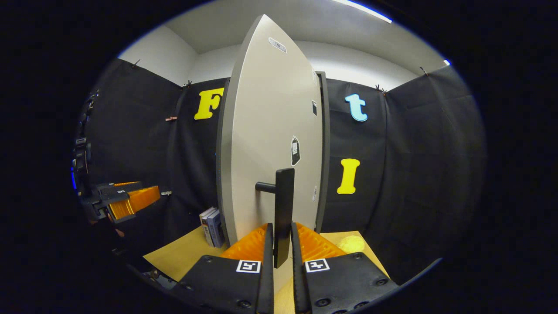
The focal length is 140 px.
<question>How far is the surface at [362, 224] away from the door at [270, 144]?
[A] 137.5 cm [B] 66.5 cm</question>
<answer>[A] 137.5 cm</answer>
<question>Depth estimate for the door at [270, 144], please.
[A] 27.0 cm [B] 16.5 cm</question>
<answer>[B] 16.5 cm</answer>
<question>How far does the surface at [329, 103] lie from the point of view of this shot?
[A] 54.3 cm [B] 176.7 cm [C] 98.0 cm [D] 318.5 cm</question>
<answer>[C] 98.0 cm</answer>
<question>Guess how far the surface at [260, 130] is from the lens.
[A] 15.0 cm [B] 7.5 cm</question>
<answer>[A] 15.0 cm</answer>
